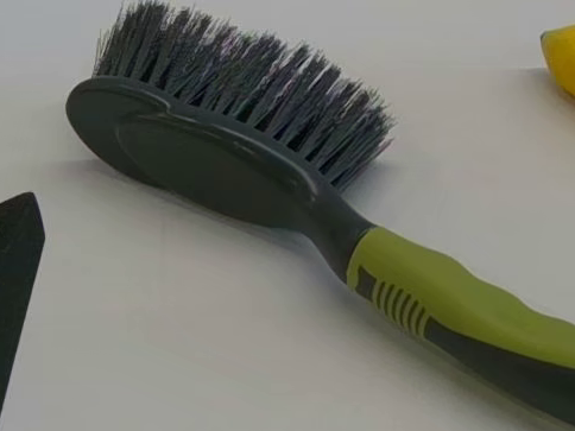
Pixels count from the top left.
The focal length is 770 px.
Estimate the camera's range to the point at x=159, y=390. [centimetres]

It's 25.1cm away.

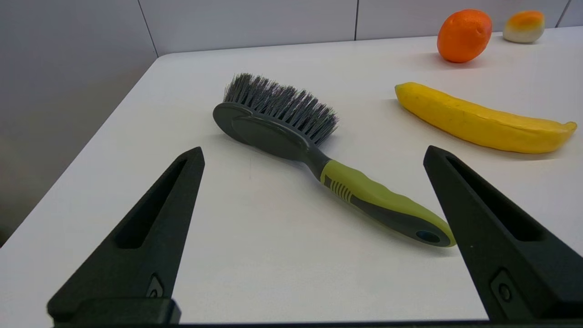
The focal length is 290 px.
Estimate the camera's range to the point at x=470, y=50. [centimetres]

It's 45.2cm away.

